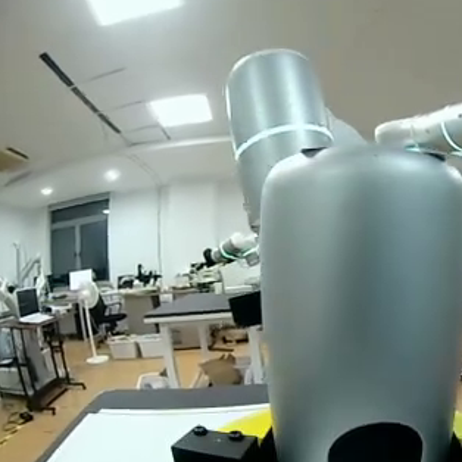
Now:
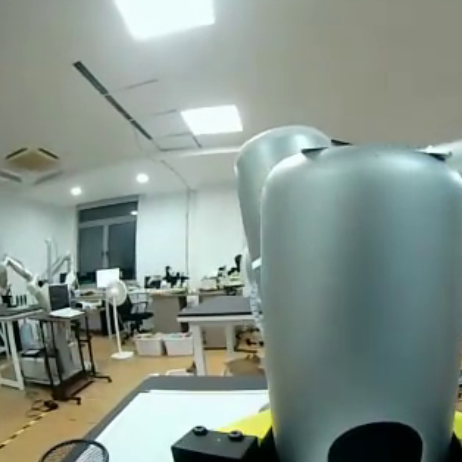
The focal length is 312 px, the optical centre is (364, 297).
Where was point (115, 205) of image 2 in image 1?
[86, 204]
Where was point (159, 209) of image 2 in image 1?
[130, 206]
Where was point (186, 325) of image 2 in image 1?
[157, 326]
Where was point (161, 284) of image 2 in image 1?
[133, 284]
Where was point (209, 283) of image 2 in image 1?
[182, 280]
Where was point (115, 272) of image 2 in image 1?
[87, 274]
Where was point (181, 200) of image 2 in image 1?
[152, 196]
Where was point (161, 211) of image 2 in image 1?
[132, 208]
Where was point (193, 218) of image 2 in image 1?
[165, 214]
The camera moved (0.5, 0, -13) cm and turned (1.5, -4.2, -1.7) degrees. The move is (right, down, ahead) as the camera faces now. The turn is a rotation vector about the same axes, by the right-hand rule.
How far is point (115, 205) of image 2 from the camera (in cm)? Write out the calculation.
Same point in image 1: (86, 204)
Lens distortion: too large to triangulate
Depth by eye ≈ 431.0 cm
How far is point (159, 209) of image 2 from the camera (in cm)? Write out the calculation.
Same point in image 1: (130, 206)
Lens distortion: too large to triangulate
Depth by eye ≈ 458.0 cm
